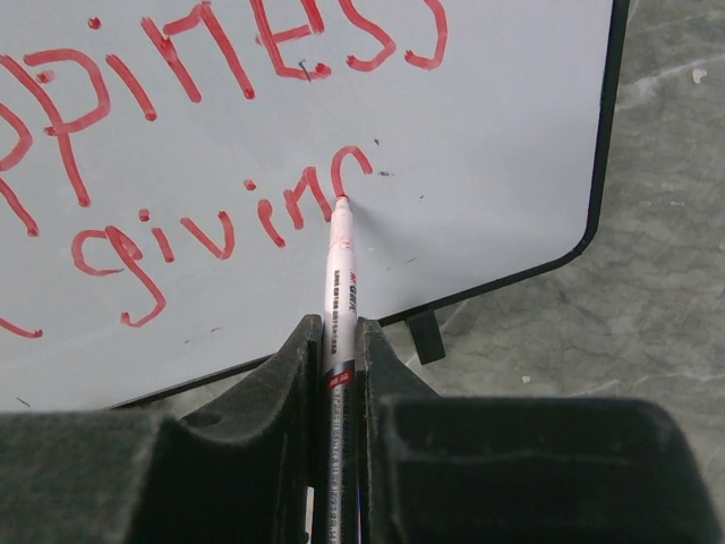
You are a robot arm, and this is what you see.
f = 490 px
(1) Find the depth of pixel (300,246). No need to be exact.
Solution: 7 inches.
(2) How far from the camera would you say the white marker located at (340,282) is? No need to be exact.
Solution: 6 inches.
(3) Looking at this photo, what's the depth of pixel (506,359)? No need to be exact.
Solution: 10 inches.
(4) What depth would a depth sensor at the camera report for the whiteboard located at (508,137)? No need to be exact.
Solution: 7 inches.
